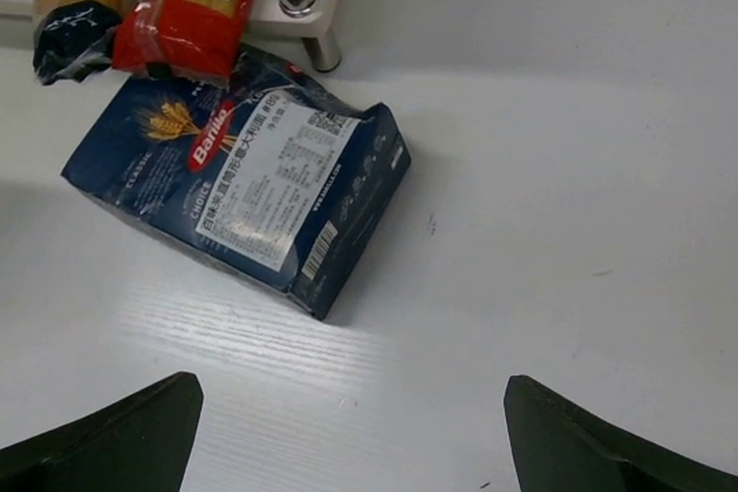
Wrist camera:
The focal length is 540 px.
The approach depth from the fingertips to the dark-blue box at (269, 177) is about 194 mm.
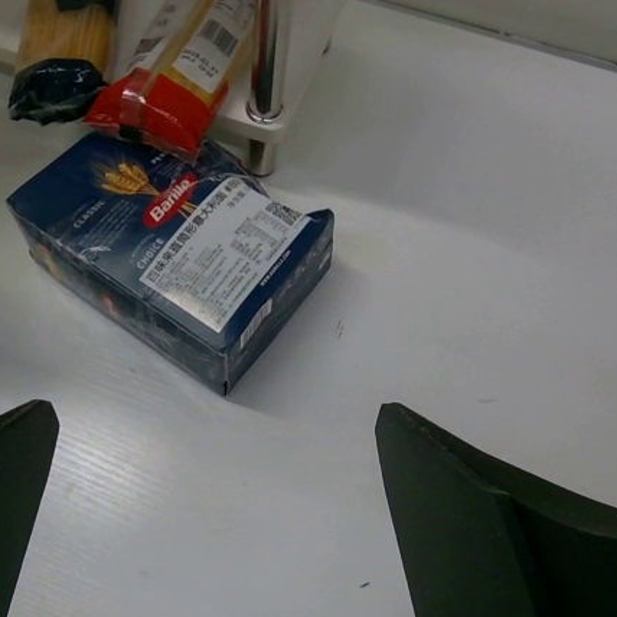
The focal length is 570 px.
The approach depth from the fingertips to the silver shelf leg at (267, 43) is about 310 mm.
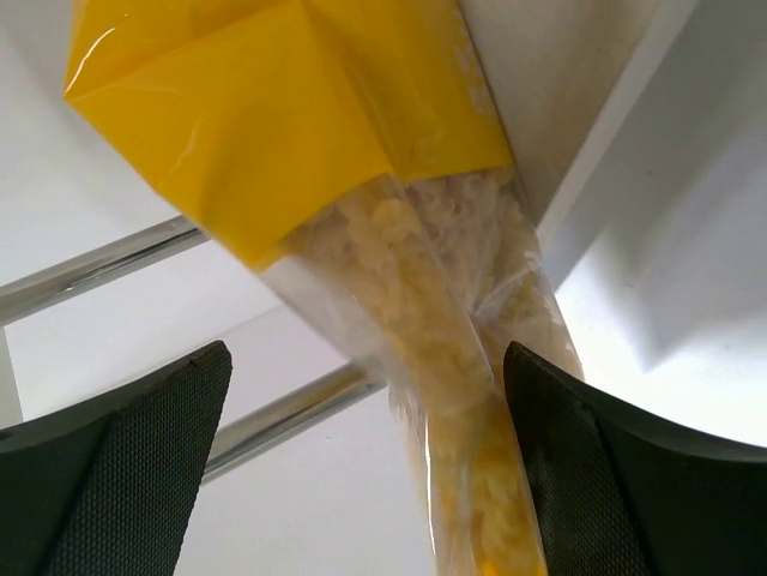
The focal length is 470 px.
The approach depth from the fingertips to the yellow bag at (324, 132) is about 35 mm.
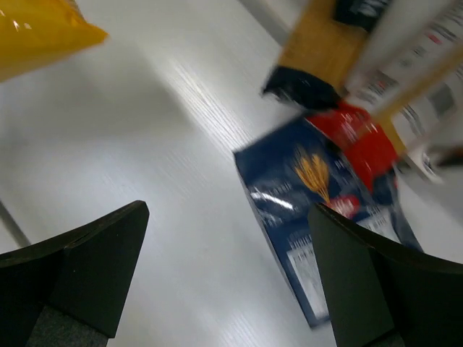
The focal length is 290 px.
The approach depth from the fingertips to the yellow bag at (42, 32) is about 122 mm.
